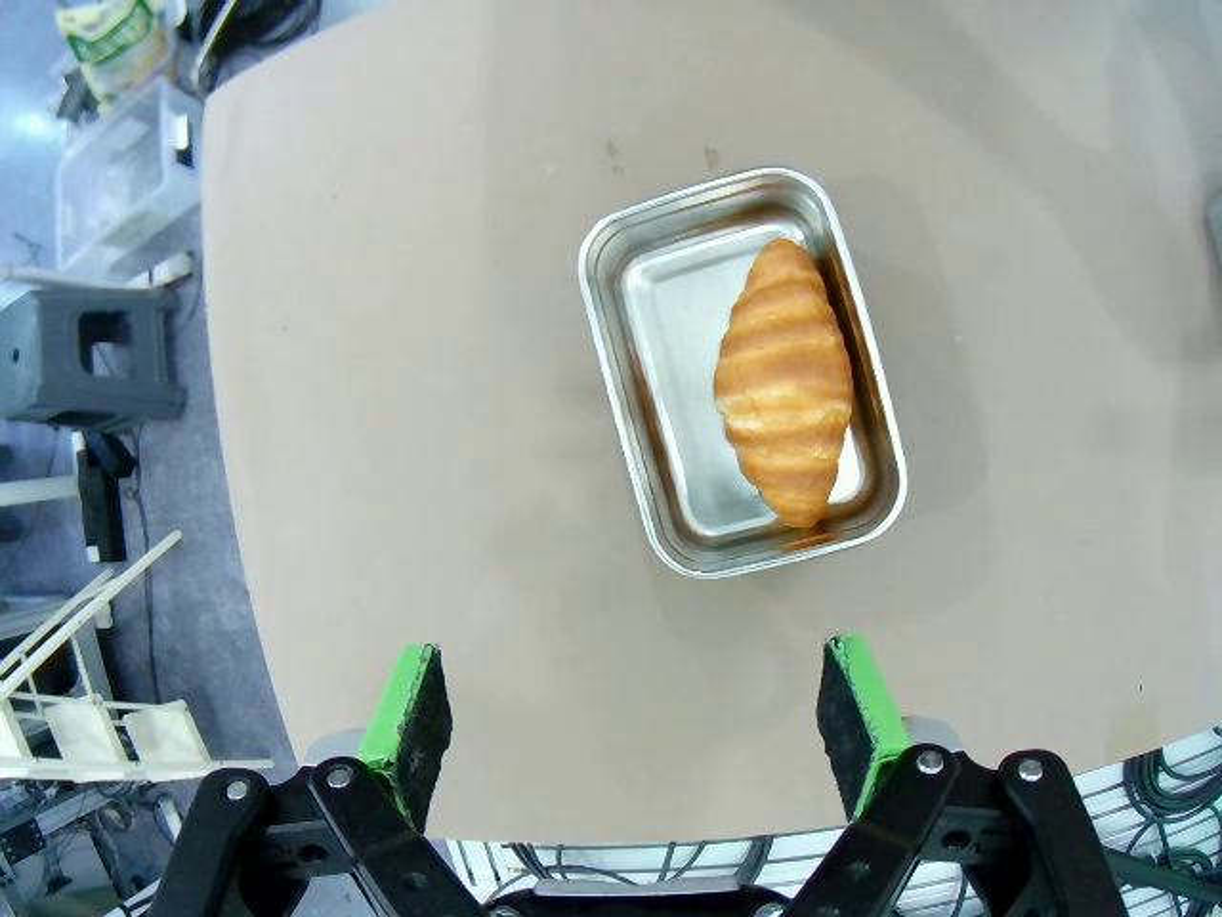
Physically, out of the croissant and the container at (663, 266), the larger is the container.
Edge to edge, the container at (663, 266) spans 0.128 meters.
